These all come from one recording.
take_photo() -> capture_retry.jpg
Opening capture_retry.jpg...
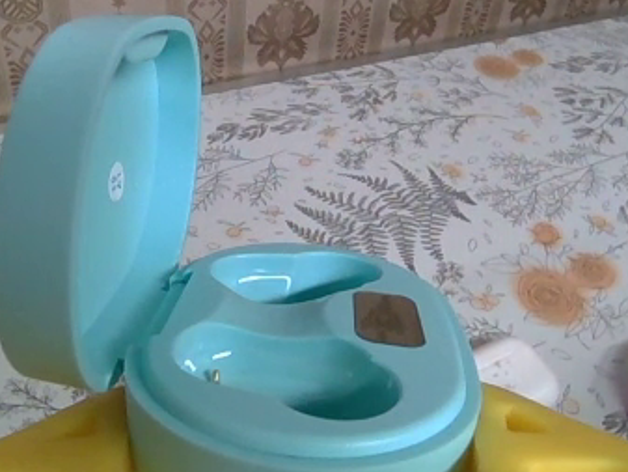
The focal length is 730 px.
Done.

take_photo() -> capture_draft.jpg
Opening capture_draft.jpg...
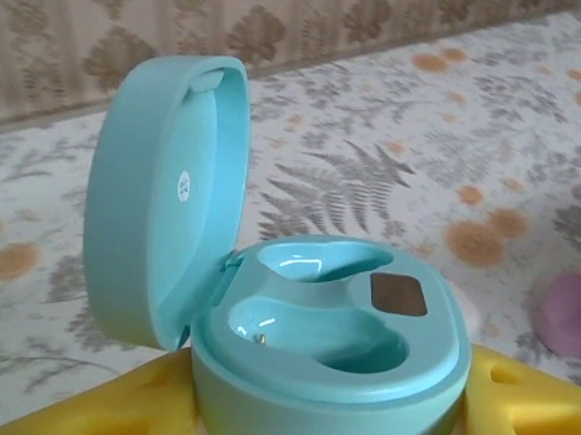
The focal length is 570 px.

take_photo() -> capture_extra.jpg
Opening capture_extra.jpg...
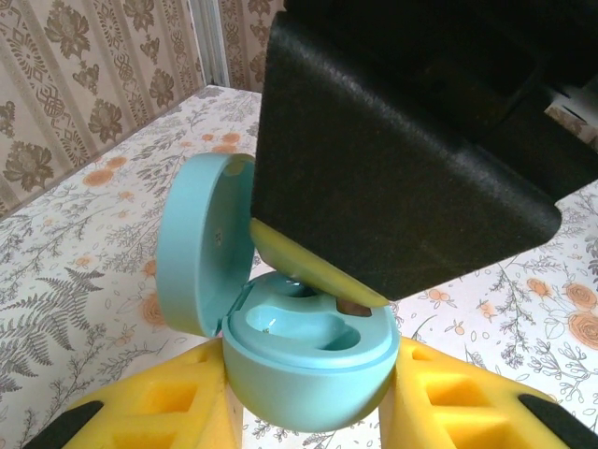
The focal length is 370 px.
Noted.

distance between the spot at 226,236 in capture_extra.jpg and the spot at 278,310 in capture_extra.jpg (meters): 0.026
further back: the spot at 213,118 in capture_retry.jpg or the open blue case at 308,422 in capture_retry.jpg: spot at 213,118 in capture_retry.jpg
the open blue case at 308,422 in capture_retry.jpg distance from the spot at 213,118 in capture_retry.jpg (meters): 0.499
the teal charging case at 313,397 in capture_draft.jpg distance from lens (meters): 0.067
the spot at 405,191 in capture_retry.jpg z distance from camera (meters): 0.517
